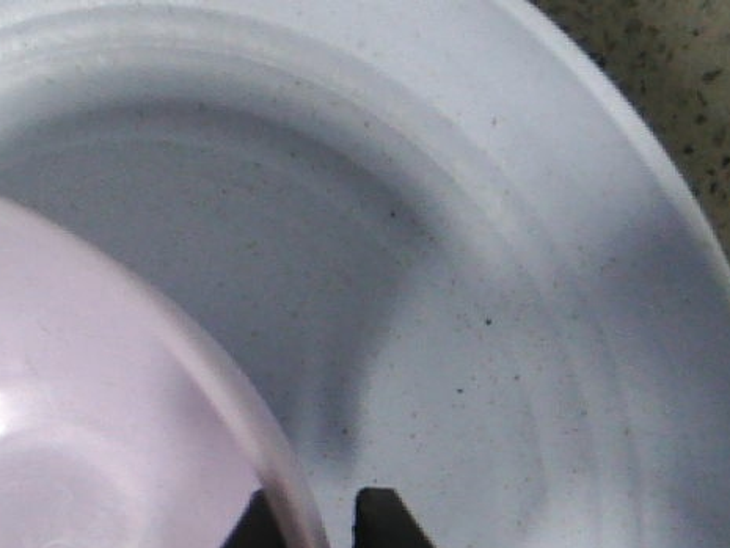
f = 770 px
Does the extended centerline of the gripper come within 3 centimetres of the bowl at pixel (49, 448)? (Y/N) N.
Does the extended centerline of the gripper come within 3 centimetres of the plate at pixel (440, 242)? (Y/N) N.
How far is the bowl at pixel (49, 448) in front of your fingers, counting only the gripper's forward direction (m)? 0.032 metres.
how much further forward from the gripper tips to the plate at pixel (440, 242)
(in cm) 3.3 centimetres.
